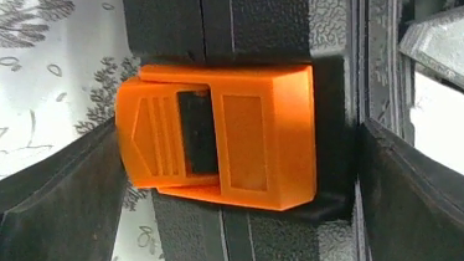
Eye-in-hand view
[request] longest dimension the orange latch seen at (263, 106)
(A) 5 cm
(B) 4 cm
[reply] (A) 5 cm
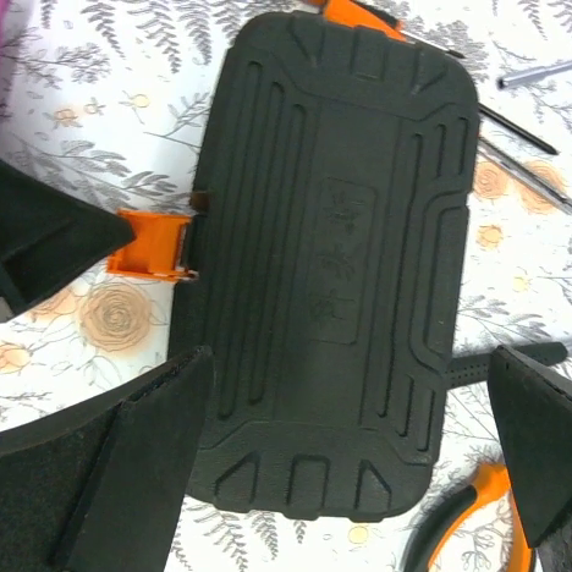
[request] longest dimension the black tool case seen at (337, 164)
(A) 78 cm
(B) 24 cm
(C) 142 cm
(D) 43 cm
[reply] (B) 24 cm
